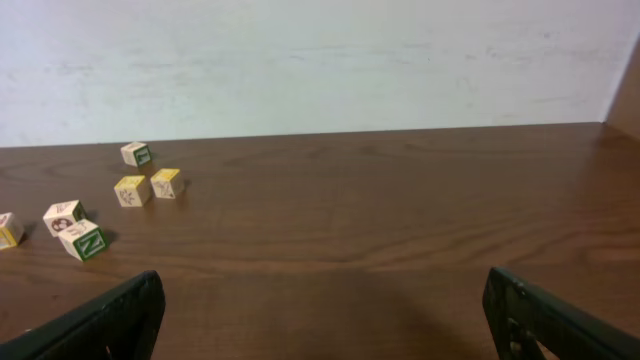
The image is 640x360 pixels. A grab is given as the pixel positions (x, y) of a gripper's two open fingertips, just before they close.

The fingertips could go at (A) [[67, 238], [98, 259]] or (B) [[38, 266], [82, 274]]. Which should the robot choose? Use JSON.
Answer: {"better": "A", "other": "misses"}

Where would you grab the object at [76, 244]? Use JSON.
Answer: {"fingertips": [[45, 266], [118, 226]]}

